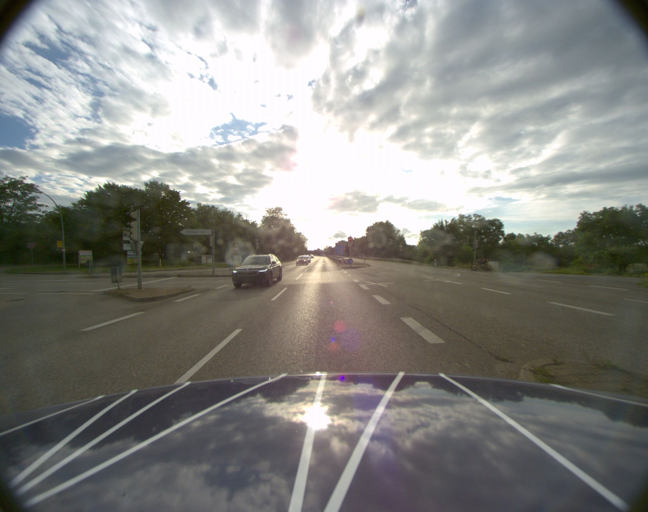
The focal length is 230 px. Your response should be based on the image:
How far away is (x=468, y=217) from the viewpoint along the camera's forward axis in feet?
167

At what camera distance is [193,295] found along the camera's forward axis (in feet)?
33.8

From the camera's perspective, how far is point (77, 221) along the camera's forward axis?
27072 millimetres

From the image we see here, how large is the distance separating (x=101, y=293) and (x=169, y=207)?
87.8 ft

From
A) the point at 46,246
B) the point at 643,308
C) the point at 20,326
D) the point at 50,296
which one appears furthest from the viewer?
the point at 46,246

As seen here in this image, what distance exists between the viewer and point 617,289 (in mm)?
11591

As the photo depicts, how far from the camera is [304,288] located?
37.6 ft

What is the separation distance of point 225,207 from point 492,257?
70.0 m

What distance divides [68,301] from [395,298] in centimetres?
1320

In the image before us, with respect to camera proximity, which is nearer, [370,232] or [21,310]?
[21,310]

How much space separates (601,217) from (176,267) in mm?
77910

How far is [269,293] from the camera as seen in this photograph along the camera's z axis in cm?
1028

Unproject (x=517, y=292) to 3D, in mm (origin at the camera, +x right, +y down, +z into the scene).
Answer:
(8461, 1480, 10009)

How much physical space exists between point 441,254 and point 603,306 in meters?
29.7

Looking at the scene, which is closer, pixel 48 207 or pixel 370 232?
pixel 48 207

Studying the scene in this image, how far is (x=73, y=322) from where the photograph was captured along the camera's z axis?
6.38m

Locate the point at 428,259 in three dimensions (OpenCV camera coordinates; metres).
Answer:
(17.60, 0.12, 38.61)

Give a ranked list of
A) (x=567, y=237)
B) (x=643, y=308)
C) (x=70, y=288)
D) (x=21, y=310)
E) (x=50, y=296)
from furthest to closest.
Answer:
(x=567, y=237), (x=70, y=288), (x=50, y=296), (x=21, y=310), (x=643, y=308)

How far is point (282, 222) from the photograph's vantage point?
68.9m

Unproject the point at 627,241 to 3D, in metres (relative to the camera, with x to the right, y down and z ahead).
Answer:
(54.54, -3.09, 41.10)

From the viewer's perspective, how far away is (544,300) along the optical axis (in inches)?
323

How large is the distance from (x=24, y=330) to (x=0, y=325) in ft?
5.31
